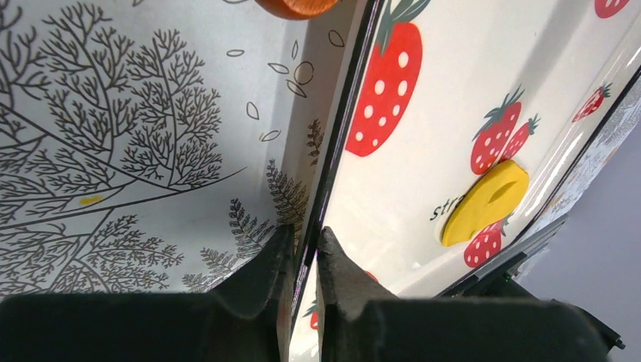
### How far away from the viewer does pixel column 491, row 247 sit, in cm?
41

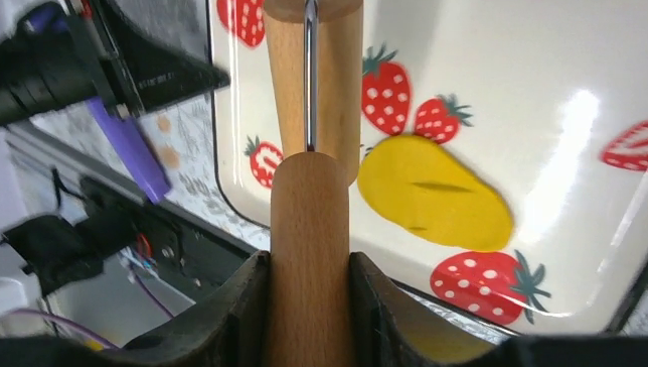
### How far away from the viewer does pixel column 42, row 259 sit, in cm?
45

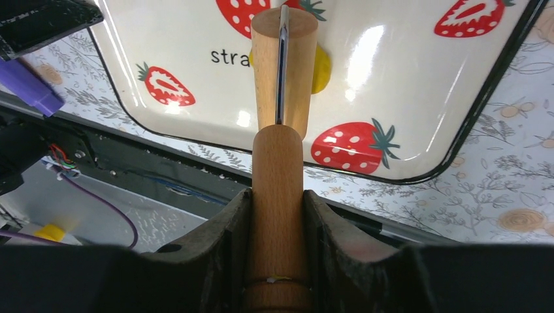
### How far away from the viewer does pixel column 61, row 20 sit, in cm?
24

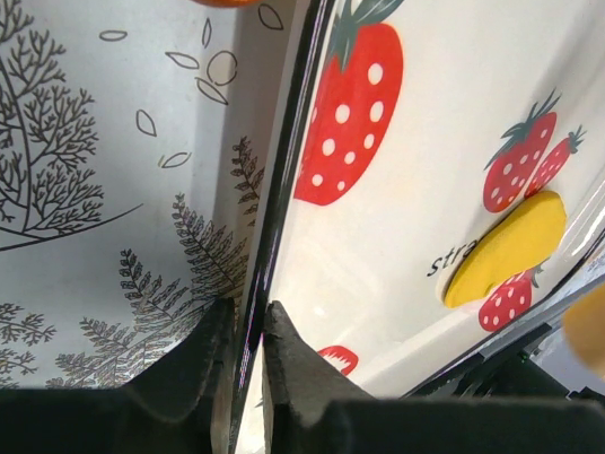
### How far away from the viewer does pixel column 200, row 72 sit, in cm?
10

